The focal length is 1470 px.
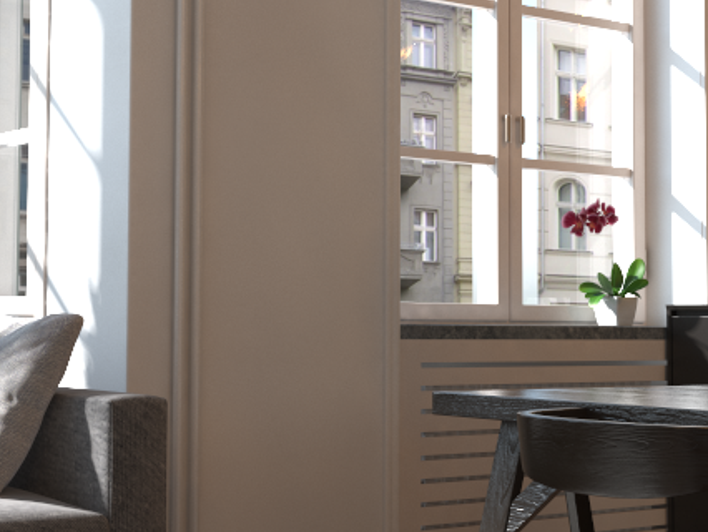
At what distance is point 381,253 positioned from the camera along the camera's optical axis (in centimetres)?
440

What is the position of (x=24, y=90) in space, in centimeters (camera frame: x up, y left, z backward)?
(577, 1082, -4738)

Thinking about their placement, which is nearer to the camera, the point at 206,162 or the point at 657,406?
the point at 657,406

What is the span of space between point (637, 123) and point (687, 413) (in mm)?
3072

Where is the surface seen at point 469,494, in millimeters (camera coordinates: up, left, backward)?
(-698, -346, -4594)

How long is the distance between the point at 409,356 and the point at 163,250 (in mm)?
920

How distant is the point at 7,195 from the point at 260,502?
87.3 feet

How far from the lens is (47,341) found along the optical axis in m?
3.27

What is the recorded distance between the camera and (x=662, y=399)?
2.88m

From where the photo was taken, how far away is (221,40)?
4045 millimetres

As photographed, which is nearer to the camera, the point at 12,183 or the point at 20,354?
the point at 20,354

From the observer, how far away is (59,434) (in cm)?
329

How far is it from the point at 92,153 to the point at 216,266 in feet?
1.52

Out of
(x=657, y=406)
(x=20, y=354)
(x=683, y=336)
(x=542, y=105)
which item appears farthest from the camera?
(x=542, y=105)

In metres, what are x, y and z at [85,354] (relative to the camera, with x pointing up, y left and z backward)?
(-0.25, 0.74, -3.99)

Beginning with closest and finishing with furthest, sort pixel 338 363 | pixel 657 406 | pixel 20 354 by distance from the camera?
1. pixel 657 406
2. pixel 20 354
3. pixel 338 363

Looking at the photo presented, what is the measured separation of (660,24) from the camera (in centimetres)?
553

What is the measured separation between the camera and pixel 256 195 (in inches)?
162

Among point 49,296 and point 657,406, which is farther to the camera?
point 49,296

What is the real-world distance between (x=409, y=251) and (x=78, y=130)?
55.3 metres

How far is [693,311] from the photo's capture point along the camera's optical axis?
514cm

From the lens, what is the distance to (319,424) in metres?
4.24

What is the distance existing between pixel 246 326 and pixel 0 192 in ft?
87.6
